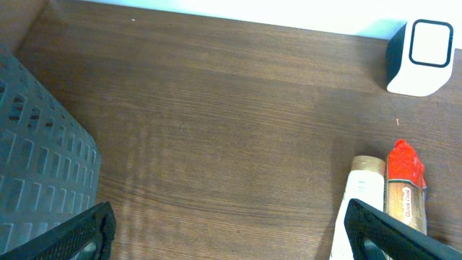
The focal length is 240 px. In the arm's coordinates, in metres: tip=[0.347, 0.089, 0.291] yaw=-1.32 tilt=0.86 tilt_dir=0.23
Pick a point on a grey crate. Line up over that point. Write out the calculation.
Grey crate: at (50, 158)
Where the gripper would land: (227, 225)
Error right in the picture ~ -0.203 m
Error up in the picture ~ 0.066 m
Picture right, in the arm's axes = (cos(yaw), sin(yaw)) = (cos(-1.32), sin(-1.32)) = (0.248, -0.969)
Picture up, in the arm's axes = (-sin(yaw), cos(yaw)) = (0.969, 0.248)
Move = error right * picture right + error up * picture up = -0.203 * (0.248, -0.969) + 0.066 * (0.969, 0.248) = (0.014, 0.213) m
New position = tip + move = (0.347, 0.089) + (0.014, 0.213) = (0.361, 0.302) m
Length of the move = sqrt(0.014**2 + 0.213**2) = 0.213 m
Lined up before moving (within 0.02 m)? 0.213 >= 0.02, so no
